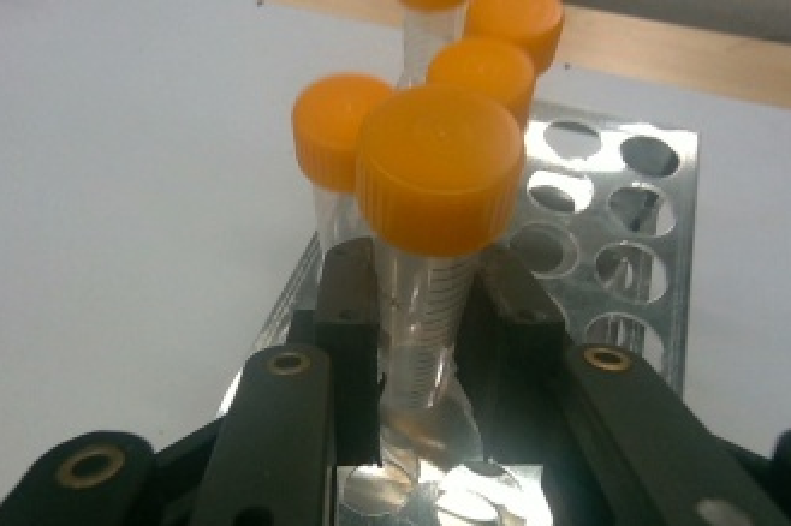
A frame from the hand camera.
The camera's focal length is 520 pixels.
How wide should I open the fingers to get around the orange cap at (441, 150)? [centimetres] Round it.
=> 2 centimetres
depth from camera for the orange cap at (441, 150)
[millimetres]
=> 59 millimetres
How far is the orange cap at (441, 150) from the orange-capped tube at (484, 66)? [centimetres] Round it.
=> 4 centimetres
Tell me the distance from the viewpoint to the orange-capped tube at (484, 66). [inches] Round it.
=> 3 inches
